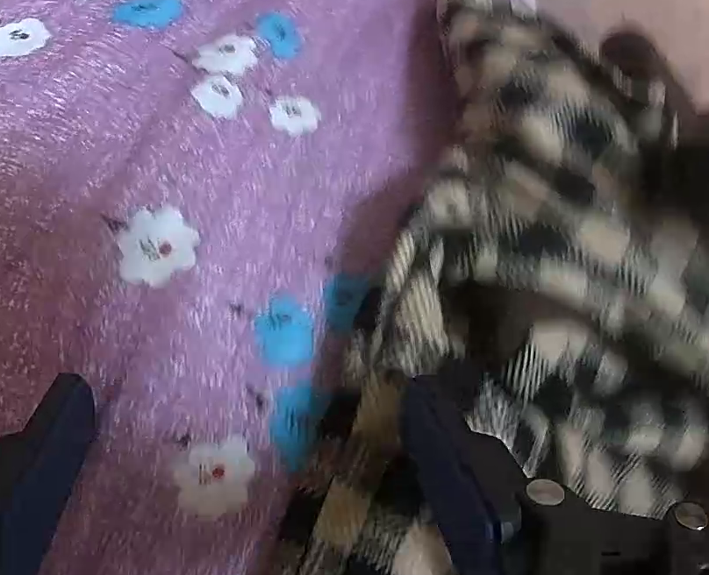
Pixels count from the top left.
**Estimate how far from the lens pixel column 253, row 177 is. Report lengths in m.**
It's roughly 0.17 m from the lens.

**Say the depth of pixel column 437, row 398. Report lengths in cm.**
Maybe 11 cm.

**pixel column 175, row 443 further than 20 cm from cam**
no

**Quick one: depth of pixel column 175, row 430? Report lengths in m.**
I'd say 0.12 m.

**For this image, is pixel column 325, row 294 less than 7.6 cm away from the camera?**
no

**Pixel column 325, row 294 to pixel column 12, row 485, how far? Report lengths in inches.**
Roughly 4 in.

